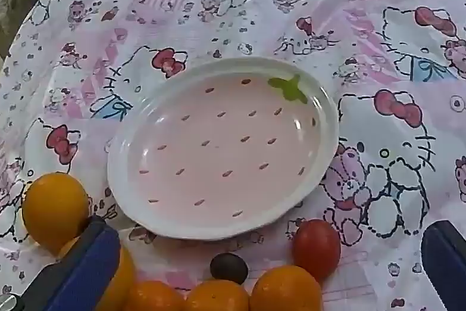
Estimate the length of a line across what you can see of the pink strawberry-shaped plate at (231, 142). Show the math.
True size ~ 19.4 cm
Edges: (109, 184), (337, 113)
Apparent size = sqrt((337 - 109)**2 + (184 - 113)**2) = 239 px
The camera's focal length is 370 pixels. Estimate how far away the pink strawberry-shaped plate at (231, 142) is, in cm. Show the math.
Depth = focal length * true size / apparent size = 370 * 19.4 / 239 = 30.0 cm
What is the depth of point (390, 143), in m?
0.276
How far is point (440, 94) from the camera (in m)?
0.307
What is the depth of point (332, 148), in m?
0.269
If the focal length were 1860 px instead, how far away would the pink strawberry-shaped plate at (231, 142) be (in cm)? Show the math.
Depth = focal length * true size / apparent size = 1860 * 19.4 / 239 = 151.0 cm
